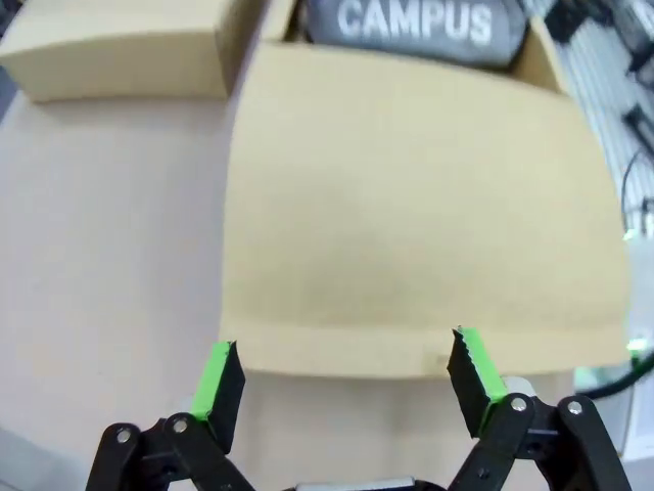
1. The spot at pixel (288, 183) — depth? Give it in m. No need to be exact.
approximately 0.19 metres
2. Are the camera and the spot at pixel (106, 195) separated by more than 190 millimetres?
yes
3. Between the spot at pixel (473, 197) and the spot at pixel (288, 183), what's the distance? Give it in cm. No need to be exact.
approximately 10 centimetres
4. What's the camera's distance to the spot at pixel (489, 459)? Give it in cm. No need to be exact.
approximately 7 centimetres
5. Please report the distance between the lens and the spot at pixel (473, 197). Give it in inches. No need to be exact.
approximately 8 inches
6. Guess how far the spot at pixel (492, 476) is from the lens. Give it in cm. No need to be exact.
approximately 6 centimetres
